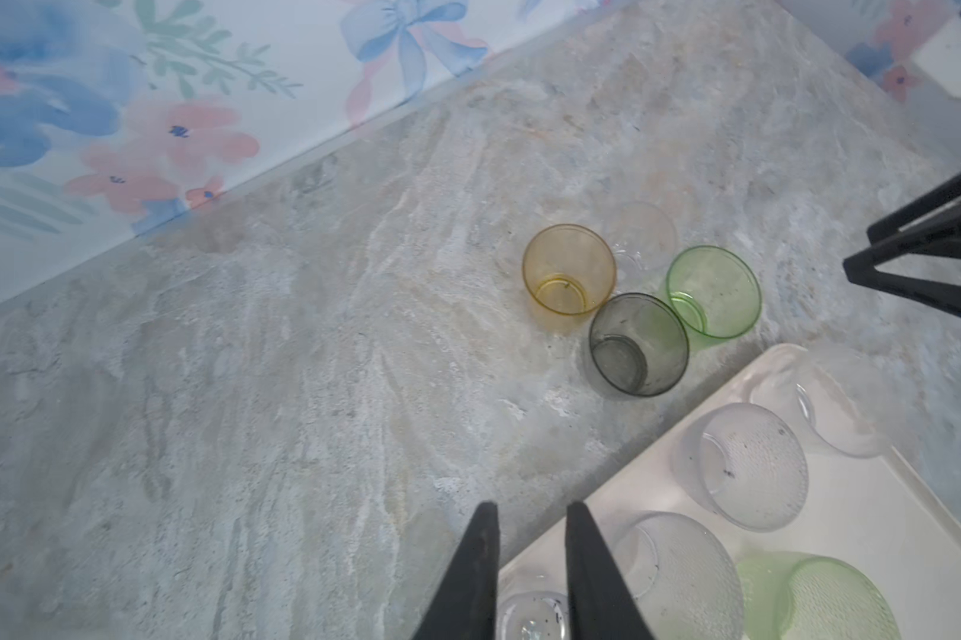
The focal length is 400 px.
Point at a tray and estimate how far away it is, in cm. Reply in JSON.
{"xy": [874, 520], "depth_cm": 32.7}
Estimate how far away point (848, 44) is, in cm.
56.2
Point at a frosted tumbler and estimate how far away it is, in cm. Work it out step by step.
Location: (740, 470)
Edges: (720, 514), (773, 412)
Size in the image = sqrt((773 - 720)^2 + (514 - 412)^2) = 115 px
Real size ≈ 7.3 cm
Distance from the camera = focal length * real size / size in the image = 400 * 7.3 / 115 = 25.4 cm
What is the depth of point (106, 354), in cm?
34.8
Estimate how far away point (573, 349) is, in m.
0.370
